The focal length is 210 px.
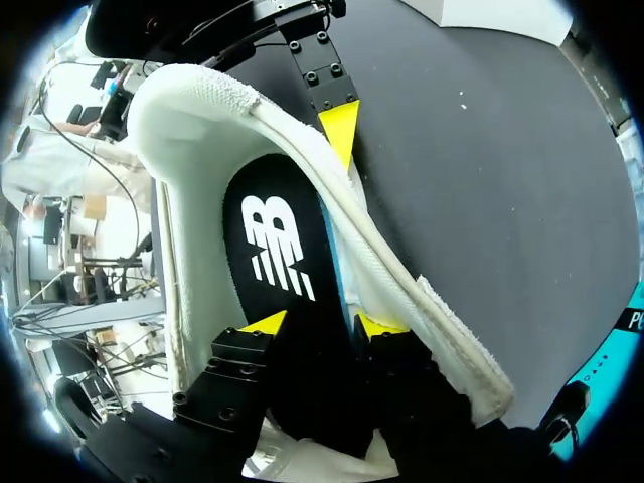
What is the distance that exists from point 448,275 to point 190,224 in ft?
0.475

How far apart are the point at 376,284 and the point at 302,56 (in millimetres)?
110

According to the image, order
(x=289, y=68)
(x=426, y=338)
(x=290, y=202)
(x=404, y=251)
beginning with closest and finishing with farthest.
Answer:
(x=426, y=338) < (x=290, y=202) < (x=404, y=251) < (x=289, y=68)

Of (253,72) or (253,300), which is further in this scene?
(253,72)

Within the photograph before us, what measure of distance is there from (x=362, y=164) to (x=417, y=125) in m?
0.051

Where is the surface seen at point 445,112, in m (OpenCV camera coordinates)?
(0.089, -0.092, 0.118)

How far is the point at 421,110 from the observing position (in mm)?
123

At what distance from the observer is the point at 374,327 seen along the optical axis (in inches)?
3.46

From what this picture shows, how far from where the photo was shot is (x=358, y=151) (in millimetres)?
135

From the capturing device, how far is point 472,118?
11.1 centimetres

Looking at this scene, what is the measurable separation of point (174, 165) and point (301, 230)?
0.066m

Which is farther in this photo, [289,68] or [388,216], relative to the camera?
[289,68]

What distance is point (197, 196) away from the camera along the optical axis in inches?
3.48

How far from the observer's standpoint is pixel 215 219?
10.5 centimetres

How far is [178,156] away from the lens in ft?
0.224

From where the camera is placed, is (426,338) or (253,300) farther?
(253,300)

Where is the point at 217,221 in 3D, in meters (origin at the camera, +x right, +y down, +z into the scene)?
(-0.058, -0.008, 0.106)

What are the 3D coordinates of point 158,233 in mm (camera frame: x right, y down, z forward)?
(-196, -4, 198)

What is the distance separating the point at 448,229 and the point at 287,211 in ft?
0.315

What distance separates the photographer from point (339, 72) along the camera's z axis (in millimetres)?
76

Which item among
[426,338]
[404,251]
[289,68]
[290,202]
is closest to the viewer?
[426,338]

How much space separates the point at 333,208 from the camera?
75 mm

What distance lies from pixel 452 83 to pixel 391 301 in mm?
173
